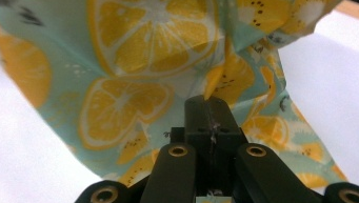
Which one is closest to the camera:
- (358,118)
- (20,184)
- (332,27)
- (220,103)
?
(220,103)

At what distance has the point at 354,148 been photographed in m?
0.21

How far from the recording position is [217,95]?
12.3cm

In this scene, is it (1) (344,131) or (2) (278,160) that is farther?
(1) (344,131)

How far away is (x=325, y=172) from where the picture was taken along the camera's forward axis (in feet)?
0.59

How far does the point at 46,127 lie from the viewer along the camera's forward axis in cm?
21.7

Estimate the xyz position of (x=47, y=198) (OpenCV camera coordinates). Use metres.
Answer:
(-0.105, 0.076, 0.178)

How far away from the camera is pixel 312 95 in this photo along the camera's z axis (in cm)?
25.0

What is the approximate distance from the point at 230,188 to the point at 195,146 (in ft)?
0.07

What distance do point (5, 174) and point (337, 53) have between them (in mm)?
384

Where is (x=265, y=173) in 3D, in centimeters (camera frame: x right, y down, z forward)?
(2.4, 2.0, 6.3)

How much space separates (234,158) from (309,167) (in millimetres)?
135

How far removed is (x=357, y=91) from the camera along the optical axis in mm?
256

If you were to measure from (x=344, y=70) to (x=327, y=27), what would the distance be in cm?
8.5

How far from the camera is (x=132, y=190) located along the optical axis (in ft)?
0.21

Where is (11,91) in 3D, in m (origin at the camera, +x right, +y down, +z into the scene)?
(-0.181, -0.011, 0.244)

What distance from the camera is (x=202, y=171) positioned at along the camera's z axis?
0.274 feet

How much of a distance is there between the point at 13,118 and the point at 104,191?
0.22 meters

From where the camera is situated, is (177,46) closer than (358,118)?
Yes

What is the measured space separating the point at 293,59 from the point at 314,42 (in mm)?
50

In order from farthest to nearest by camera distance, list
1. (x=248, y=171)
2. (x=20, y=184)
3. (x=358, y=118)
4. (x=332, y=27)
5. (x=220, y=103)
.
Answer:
(x=332, y=27) > (x=358, y=118) > (x=20, y=184) > (x=220, y=103) > (x=248, y=171)

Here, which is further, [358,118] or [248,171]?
[358,118]

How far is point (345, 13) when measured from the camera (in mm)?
359
